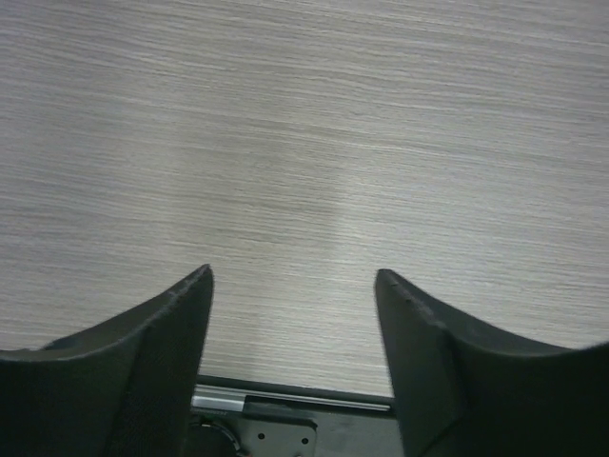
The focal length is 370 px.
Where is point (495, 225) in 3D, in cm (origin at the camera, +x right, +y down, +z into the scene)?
(16.6, -0.5, 32.5)

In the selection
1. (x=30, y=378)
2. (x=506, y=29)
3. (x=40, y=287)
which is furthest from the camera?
(x=40, y=287)

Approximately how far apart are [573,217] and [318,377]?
0.267 meters

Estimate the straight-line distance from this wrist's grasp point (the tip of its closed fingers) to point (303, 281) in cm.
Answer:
18.1

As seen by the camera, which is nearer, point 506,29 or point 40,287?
point 506,29

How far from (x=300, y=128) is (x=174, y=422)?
9.96 inches

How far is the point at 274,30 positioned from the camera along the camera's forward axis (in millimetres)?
301

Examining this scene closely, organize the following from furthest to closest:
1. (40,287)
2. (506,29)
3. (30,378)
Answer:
(40,287) → (506,29) → (30,378)

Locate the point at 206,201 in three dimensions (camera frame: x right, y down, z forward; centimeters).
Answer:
(-8.4, -2.5, 31.8)

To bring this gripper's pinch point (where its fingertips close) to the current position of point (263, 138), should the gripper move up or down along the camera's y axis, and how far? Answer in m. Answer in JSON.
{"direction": "up", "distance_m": 0.095}

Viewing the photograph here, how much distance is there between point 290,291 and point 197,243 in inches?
3.59

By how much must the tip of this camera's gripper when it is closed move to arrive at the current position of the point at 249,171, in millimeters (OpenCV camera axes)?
(-44, -68, 166)

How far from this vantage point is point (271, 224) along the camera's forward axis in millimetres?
321

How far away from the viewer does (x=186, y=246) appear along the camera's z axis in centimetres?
32.2

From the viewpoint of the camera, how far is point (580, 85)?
31.1 centimetres

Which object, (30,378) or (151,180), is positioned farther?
(151,180)

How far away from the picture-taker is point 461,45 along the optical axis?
0.305m

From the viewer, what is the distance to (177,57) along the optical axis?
302 millimetres

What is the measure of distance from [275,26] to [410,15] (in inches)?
4.34

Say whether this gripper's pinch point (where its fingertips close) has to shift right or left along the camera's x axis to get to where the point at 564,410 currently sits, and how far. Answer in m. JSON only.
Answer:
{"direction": "right", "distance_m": 0.038}

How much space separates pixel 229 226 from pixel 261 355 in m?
0.120

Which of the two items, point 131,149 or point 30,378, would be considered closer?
point 30,378

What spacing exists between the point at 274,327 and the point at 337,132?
178mm

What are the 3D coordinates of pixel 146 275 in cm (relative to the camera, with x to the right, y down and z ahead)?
(-13.9, 3.9, 32.5)

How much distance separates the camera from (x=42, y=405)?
52mm

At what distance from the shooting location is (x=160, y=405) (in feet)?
0.300

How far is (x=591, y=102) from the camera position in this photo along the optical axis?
1.025ft
